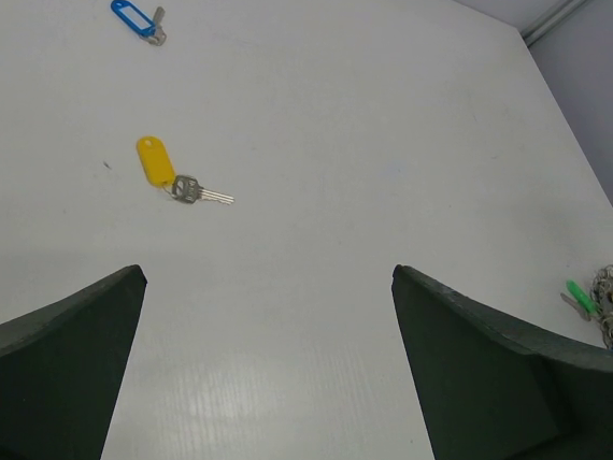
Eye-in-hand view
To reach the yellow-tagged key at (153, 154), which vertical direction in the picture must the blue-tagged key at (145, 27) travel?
down
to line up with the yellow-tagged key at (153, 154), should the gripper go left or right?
left
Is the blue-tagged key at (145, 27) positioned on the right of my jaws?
nope
